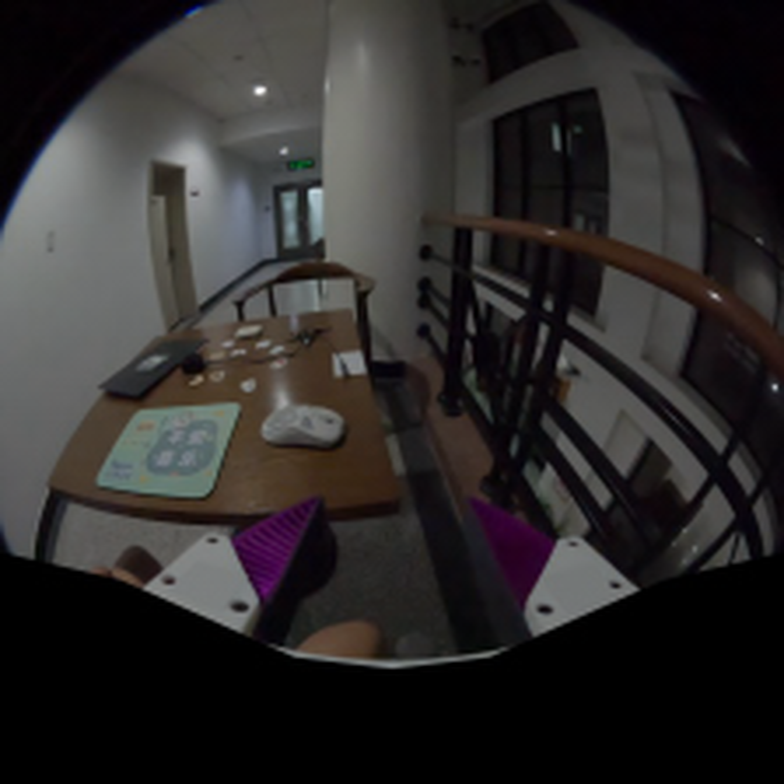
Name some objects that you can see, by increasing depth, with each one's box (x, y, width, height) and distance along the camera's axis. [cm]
1. small white object: [144, 532, 118, 102], 7.0 cm
2. small white object: [525, 539, 112, 98], 7.0 cm
3. green mouse pad: [98, 402, 144, 95], 37.3 cm
4. white computer mouse: [262, 406, 84, 42], 40.2 cm
5. black round object: [182, 354, 24, 20], 58.6 cm
6. black laptop: [102, 340, 104, 59], 62.8 cm
7. white paper: [332, 350, 36, 28], 63.0 cm
8. wooden chair: [234, 262, 140, 109], 149.1 cm

